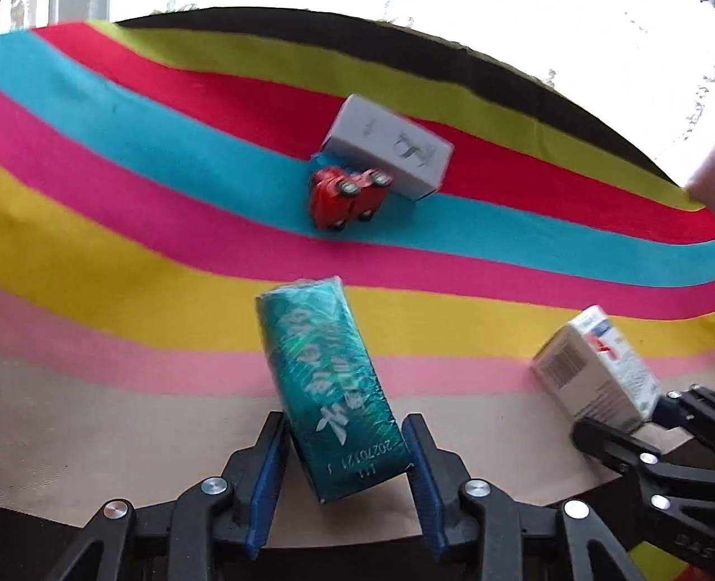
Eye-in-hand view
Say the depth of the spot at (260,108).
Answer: 23.8 cm.
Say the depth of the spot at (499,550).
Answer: 4.9 cm.
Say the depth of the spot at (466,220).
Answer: 25.7 cm.
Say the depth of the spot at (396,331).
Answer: 18.3 cm.
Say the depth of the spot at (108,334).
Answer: 12.2 cm.
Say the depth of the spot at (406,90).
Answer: 26.9 cm.
